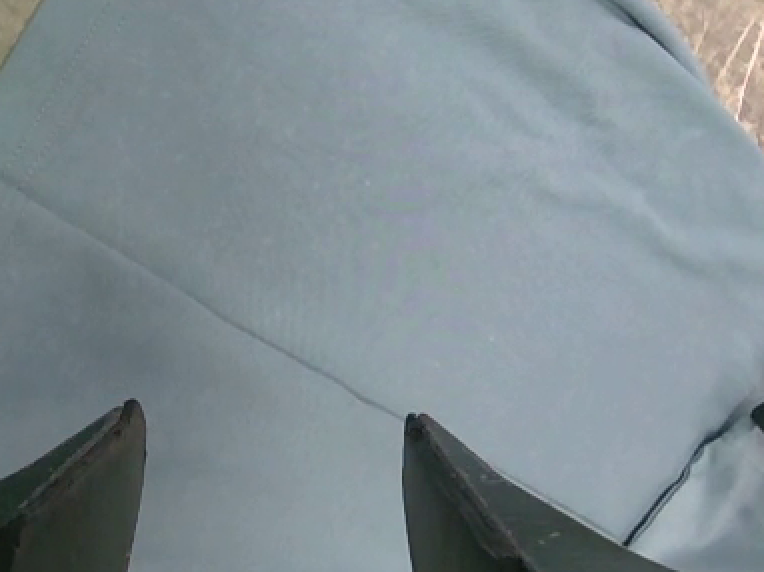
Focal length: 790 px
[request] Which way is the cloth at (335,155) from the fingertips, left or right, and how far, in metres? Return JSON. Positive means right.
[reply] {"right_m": 0.016}
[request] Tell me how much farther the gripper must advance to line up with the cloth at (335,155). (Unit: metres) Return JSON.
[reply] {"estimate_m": 0.165}
